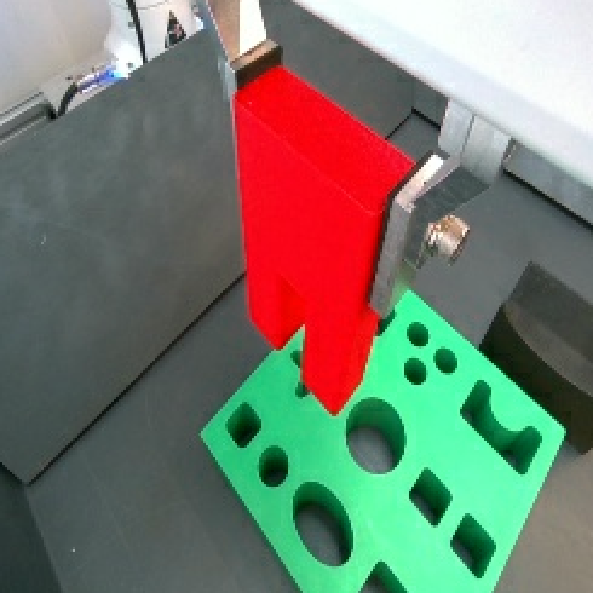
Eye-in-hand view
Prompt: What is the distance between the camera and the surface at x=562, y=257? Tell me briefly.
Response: Along the camera's viewing axis, the surface at x=562, y=257 is 49.6 cm out.

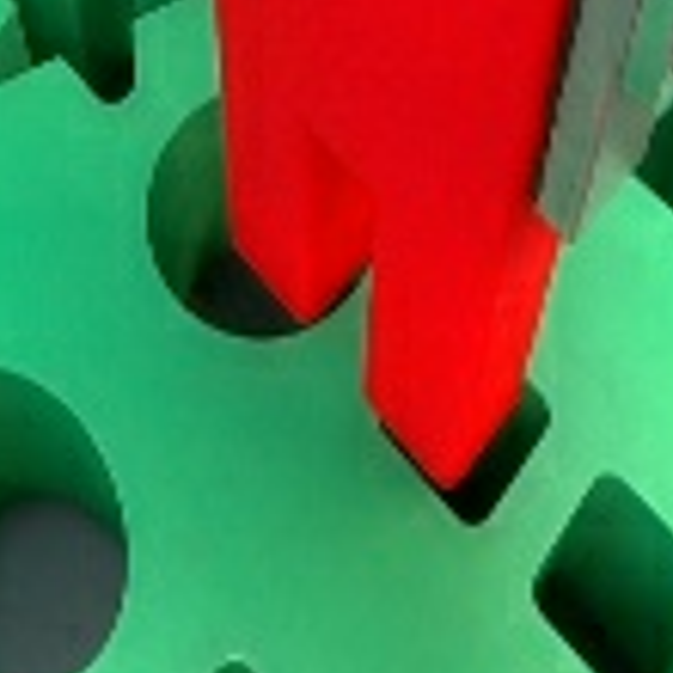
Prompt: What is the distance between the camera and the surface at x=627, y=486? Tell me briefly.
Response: Along the camera's viewing axis, the surface at x=627, y=486 is 19.4 cm out.

